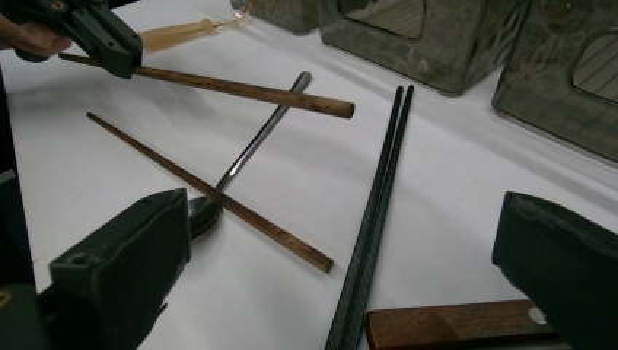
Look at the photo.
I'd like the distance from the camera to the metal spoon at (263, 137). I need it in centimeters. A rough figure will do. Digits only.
22
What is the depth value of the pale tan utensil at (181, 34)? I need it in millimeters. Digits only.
346
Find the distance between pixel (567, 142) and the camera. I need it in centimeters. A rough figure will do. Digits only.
18
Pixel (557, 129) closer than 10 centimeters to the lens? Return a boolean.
false
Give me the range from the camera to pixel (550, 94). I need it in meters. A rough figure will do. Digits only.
0.17
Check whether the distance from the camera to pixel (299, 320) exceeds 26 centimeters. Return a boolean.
false
